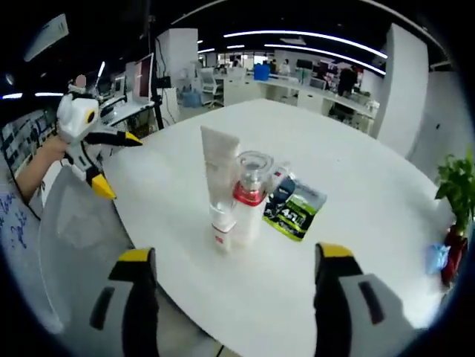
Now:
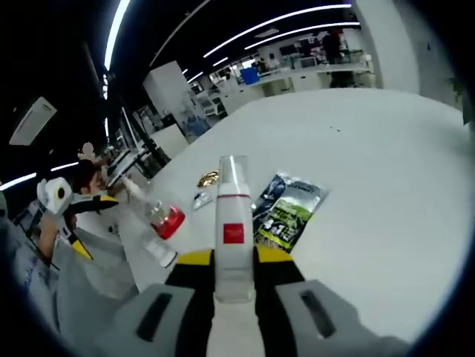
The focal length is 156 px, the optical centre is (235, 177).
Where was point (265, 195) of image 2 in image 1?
[280, 189]
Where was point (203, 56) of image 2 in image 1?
[223, 36]
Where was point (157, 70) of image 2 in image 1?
[176, 30]
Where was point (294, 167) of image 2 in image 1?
[303, 175]
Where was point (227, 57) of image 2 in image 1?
[243, 45]
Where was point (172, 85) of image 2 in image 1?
[183, 49]
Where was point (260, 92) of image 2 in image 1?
[263, 91]
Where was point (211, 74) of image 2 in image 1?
[220, 53]
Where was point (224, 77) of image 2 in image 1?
[231, 62]
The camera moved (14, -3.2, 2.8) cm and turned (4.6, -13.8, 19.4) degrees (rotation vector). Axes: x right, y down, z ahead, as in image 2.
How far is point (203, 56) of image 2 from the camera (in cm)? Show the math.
In image 1: (223, 36)
Lens distortion: too large to triangulate
Depth by eye ≈ 423.3 cm
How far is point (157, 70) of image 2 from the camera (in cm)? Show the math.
In image 1: (176, 30)
Lens distortion: too large to triangulate
Depth by eye ≈ 335.6 cm
